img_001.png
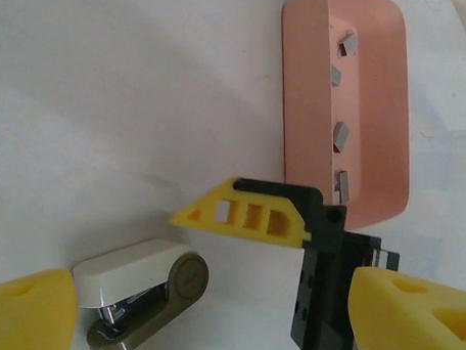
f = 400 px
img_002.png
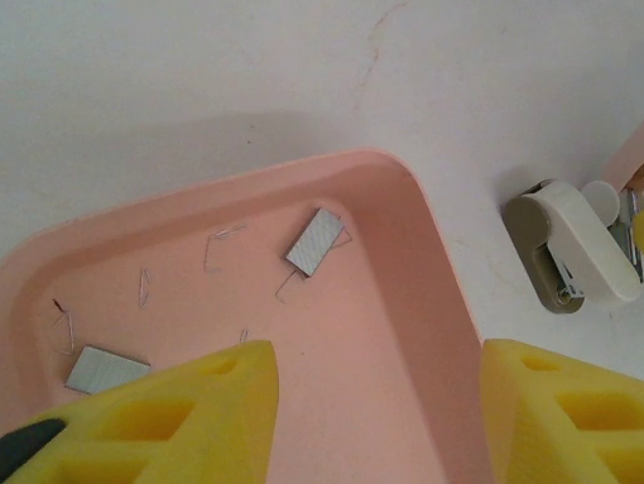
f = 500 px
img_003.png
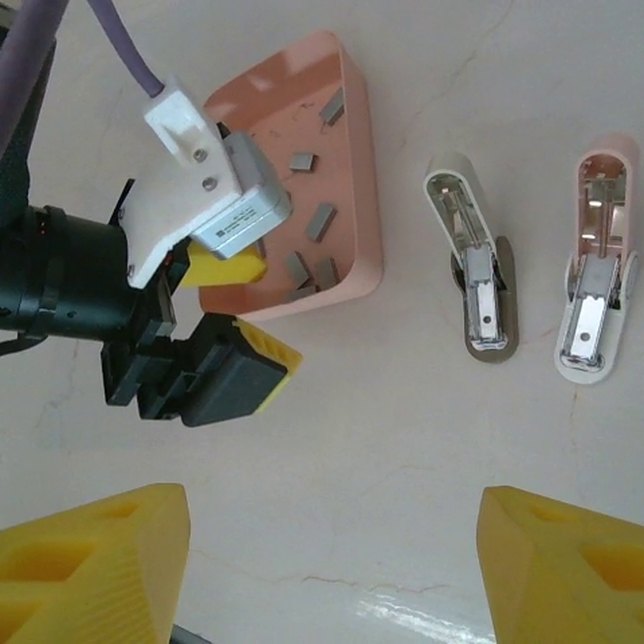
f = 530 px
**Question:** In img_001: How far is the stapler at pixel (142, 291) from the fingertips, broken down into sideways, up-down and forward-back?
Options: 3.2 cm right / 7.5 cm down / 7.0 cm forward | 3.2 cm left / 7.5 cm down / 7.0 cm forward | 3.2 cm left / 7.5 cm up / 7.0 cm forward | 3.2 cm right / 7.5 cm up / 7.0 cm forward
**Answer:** 3.2 cm left / 7.5 cm down / 7.0 cm forward

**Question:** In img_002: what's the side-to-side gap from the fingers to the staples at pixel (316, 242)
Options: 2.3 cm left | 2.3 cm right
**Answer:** 2.3 cm left

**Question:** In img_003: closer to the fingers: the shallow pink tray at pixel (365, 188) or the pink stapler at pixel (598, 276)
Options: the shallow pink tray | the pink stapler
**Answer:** the pink stapler

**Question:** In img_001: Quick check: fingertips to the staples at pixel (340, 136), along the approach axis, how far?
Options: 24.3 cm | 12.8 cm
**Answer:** 24.3 cm

